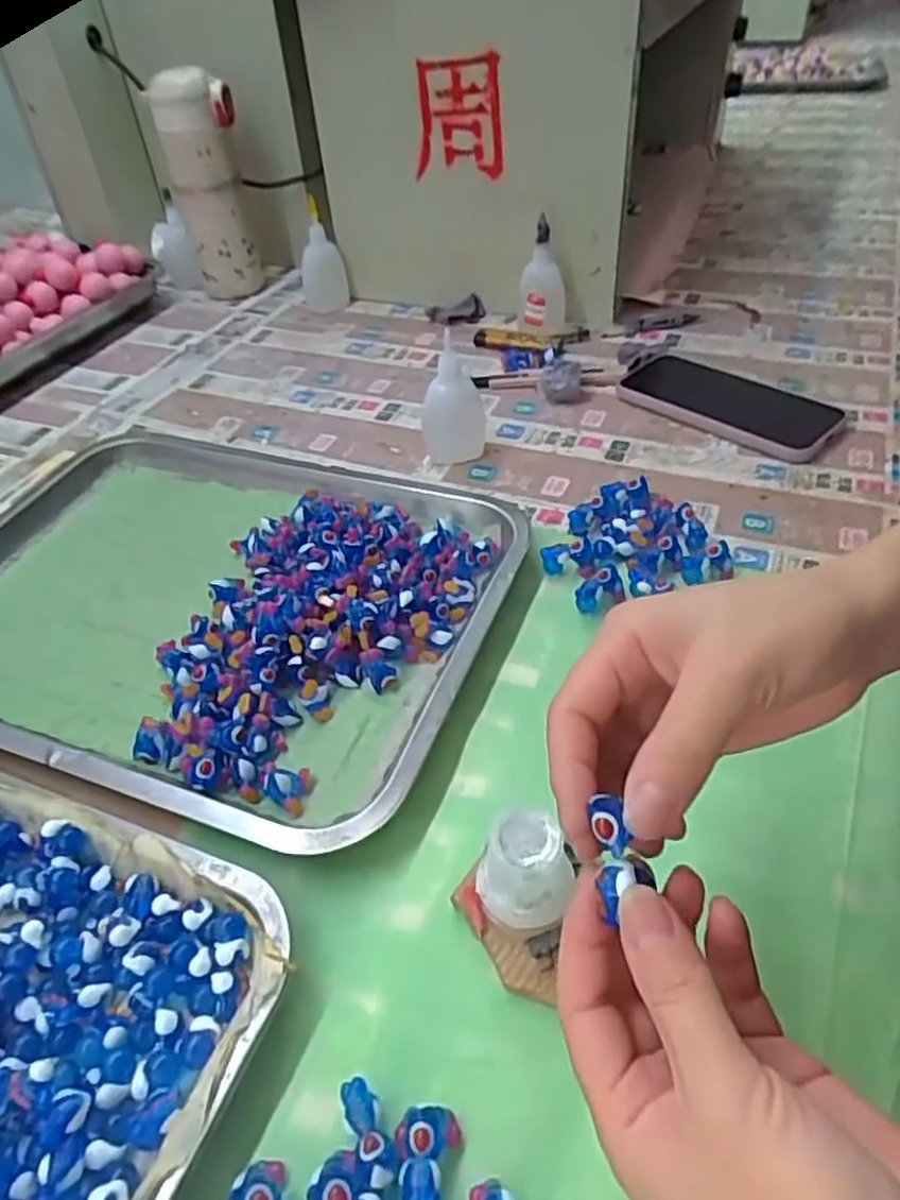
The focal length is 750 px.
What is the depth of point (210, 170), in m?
0.745
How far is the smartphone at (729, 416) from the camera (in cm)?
57.1
